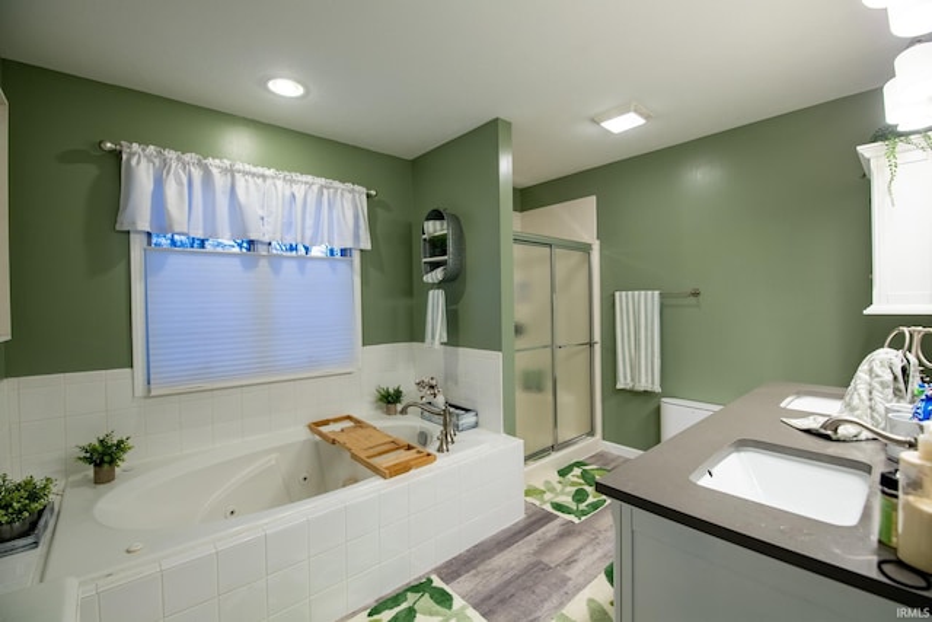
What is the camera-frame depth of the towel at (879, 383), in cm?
146.6
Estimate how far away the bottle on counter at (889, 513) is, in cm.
78.0
